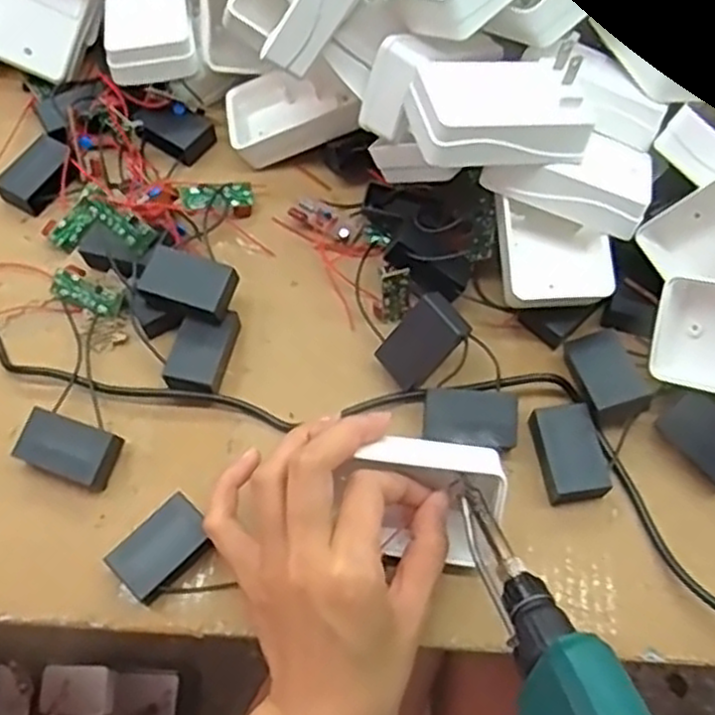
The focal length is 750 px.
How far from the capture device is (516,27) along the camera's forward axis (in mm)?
395

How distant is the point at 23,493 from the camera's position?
39.7cm

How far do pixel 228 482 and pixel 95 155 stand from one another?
25.2 cm

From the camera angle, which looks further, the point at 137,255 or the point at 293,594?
the point at 137,255

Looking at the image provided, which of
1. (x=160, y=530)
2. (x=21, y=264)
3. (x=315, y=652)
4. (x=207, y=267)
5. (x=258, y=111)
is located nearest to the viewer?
(x=315, y=652)

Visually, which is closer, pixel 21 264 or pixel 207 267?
pixel 207 267

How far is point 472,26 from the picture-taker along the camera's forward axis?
0.383 m

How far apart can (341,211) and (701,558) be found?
0.278m

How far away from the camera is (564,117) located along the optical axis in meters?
0.377

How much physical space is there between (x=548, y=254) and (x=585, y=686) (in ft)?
0.770

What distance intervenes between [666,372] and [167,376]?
267 millimetres

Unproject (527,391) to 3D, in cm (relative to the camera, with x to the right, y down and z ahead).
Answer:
(9.4, 1.9, 41.6)

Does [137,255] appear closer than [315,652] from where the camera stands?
No

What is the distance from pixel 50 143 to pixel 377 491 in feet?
1.033

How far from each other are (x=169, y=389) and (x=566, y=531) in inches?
8.81

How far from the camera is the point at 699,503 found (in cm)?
39.1

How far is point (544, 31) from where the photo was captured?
396 millimetres

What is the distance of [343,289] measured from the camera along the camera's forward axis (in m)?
0.448

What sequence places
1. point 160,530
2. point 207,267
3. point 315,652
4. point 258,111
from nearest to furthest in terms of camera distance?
point 315,652 < point 160,530 < point 207,267 < point 258,111

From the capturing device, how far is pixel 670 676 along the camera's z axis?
3.356 feet

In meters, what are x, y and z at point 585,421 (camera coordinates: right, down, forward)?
(0.120, 0.034, 0.397)

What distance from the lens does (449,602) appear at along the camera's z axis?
37.4 cm

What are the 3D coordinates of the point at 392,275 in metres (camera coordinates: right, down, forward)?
(0.019, -0.044, 0.406)
